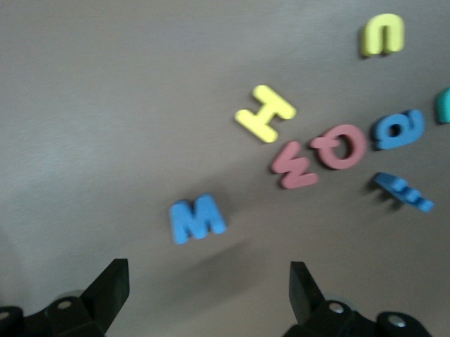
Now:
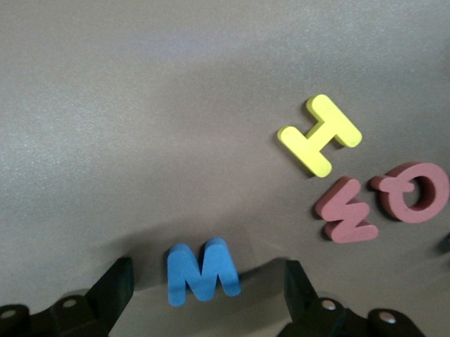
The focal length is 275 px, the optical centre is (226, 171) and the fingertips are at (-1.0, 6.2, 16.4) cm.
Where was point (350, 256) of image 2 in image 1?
[301, 198]
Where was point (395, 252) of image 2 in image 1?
[335, 192]
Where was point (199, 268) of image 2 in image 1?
[193, 215]
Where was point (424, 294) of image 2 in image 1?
[363, 222]
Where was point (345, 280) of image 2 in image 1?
[300, 217]
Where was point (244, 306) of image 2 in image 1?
[229, 239]
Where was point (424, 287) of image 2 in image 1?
[362, 217]
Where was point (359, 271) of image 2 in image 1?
[310, 209]
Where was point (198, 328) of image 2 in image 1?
[199, 260]
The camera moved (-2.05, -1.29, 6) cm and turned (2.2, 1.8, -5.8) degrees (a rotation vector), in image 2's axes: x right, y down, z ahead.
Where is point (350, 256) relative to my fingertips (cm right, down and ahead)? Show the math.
Match in image 1: (301, 198)
Lens distortion: small
Without the rotation = (301, 198) rotated by (-2.2, -1.8, 5.8) degrees = (289, 215)
Shift in x = 289 - 350 = -61 px
Pixels from centre = 289 - 226 = 63 px
Depth = (focal length * move right - pixels from centre * move ahead) / shift = (275 * (-2.05) - 63 * 6) / (-61) = (-563.75 - 378) / (-61) = -941.75 / (-61) = 15.4 cm
Right of the camera = (x - centre x) * depth / focal length = (350 - 226) * 15.4 / 275 = 6.9 cm
Down from the camera = (y - centre y) * depth / focal length = (256 - 171) * 15.4 / 275 = 4.8 cm
From the fingertips = (right, down, depth) - fingertips = (6.9, 4.8, 15.4) - (-1.0, 6.2, 16.4) = (7.9, -1.4, -1.0) cm
Would the fingertips close on that exact spot? no
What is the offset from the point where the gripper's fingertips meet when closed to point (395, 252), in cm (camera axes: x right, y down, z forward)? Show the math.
Match in image 1: (335, 192)
Lens distortion: small
Without the rotation = (335, 192) rotated by (-2.2, -1.8, 5.8) degrees = (322, 213)
Shift in x = 322 - 395 = -73 px
Pixels from centre = 322 - 226 = 96 px
Depth = (focal length * move right - pixels from centre * move ahead) / shift = (275 * (-2.05) - 96 * 6) / (-73) = (-563.75 - 576) / (-73) = -1139.75 / (-73) = 15.6 cm
Right of the camera ~ 9.7 cm
Down from the camera ~ 4.7 cm
From the fingertips = (right, down, depth) - fingertips = (9.7, 4.7, 15.6) - (-1.0, 6.2, 16.4) = (10.7, -1.5, -0.8) cm
Would the fingertips close on that exact spot? no
